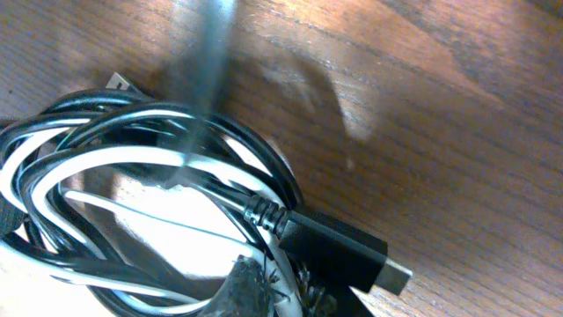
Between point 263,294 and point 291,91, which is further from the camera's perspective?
point 291,91

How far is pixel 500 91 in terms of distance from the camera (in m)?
0.075

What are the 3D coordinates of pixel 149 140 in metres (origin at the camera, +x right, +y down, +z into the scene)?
(-0.039, -0.005, 0.085)

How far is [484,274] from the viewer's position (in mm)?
87

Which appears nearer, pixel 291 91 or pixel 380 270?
pixel 380 270

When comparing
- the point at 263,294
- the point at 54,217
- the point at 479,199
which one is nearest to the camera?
the point at 263,294

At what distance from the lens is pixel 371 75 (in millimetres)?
83

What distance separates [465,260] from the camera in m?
0.087

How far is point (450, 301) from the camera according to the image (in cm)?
9.2

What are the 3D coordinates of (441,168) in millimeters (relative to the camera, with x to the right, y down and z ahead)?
(48, 3, 84)

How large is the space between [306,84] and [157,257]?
0.293 feet

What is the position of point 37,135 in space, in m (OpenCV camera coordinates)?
(-0.076, -0.007, 0.089)

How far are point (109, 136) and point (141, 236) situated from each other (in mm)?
49

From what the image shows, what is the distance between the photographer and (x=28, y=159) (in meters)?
0.094

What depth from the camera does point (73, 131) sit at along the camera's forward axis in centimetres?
8.6

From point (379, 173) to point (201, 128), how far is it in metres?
0.055

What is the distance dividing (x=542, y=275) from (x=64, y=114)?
0.150 metres

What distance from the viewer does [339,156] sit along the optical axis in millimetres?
91

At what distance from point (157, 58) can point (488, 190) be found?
114 millimetres

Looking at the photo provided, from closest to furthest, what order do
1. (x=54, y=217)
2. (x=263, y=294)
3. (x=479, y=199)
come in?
(x=263, y=294)
(x=479, y=199)
(x=54, y=217)

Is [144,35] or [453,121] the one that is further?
[144,35]

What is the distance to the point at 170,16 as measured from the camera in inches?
3.77
